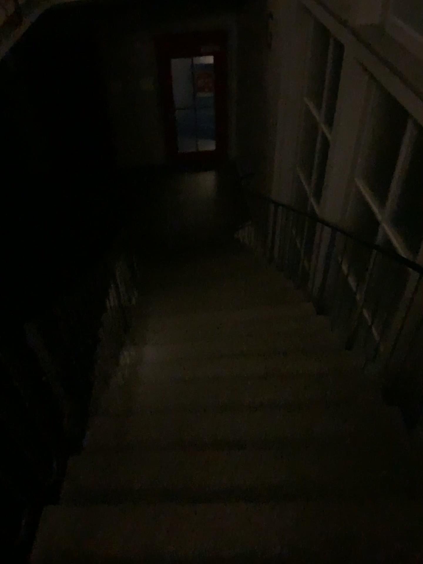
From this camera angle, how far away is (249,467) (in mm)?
2092

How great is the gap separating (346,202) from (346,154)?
0.40 metres

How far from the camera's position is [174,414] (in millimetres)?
2529

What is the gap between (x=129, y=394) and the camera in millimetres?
2775

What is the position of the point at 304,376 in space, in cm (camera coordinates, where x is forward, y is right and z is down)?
(291, 58, 62)

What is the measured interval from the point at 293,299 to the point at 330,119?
1711 millimetres

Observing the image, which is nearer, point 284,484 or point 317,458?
point 284,484

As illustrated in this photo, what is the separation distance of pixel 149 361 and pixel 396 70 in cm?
237

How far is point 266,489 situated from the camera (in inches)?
77.2

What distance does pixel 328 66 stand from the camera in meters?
4.25

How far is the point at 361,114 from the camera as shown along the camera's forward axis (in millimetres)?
3631

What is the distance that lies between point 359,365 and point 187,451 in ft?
4.29

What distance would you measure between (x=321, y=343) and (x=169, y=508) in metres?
1.87

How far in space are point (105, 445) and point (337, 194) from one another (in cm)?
283

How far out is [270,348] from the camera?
339 centimetres

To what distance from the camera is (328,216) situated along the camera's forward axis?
4.20m

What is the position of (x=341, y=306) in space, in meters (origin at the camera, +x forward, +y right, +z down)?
(3.40, 0.94, 0.22)

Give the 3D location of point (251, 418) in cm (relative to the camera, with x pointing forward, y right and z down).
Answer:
(247, 21, 74)

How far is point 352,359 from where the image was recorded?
10.0 ft
